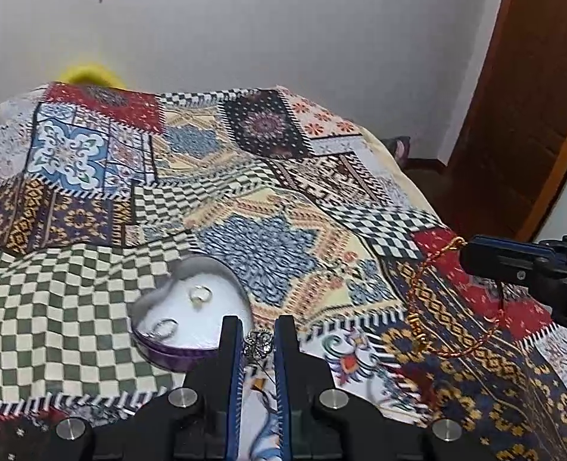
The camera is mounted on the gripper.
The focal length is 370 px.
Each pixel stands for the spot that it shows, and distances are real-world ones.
The direct distance between pixel (245, 112) and pixel (215, 252) works out to 19.9 in.
Depth comparison of pixel (196, 3) and pixel (215, 252): the farther is pixel (196, 3).
Pixel (161, 17) lies at roughly 45.0 in from the camera.
Between pixel (455, 125) and pixel (240, 456), the distance is 93.2 in.
As far as I can tell, pixel (455, 125) is 83.1 in from the camera.
For pixel (166, 74) versus pixel (240, 456), closer to the camera is pixel (240, 456).
The straight-line distance between pixel (196, 3) and pixel (166, 74) is 12.1 in.
Seen from the camera, pixel (245, 112) lies at a depth of 30.9 in.
